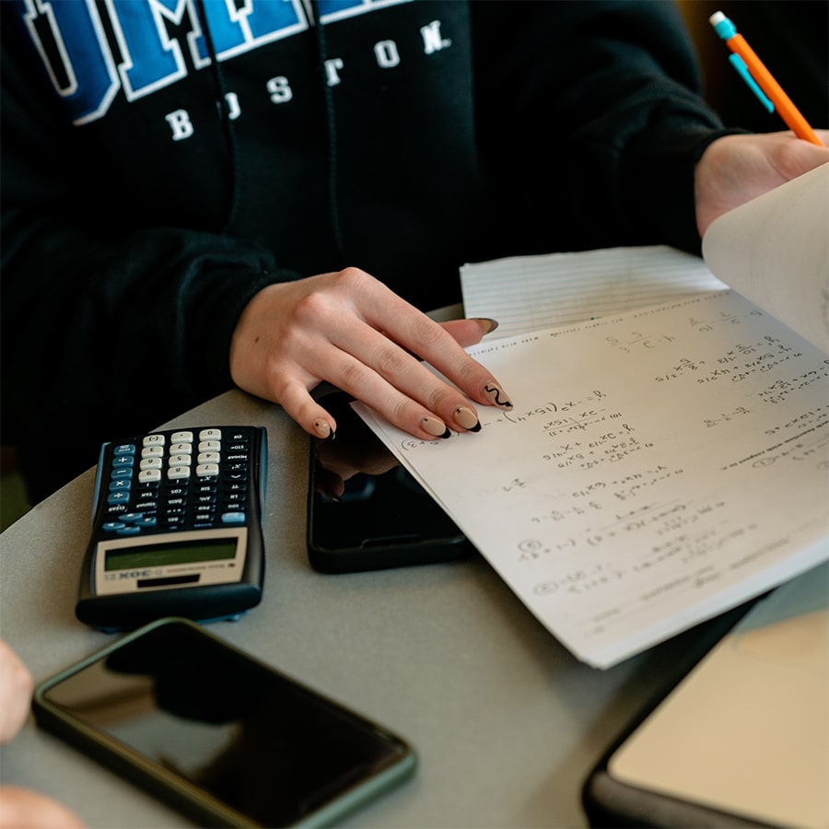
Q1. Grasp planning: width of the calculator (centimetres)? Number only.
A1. 8.9

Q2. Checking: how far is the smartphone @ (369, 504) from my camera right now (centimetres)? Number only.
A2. 66.0

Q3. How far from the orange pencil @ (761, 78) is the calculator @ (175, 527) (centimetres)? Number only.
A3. 43.8

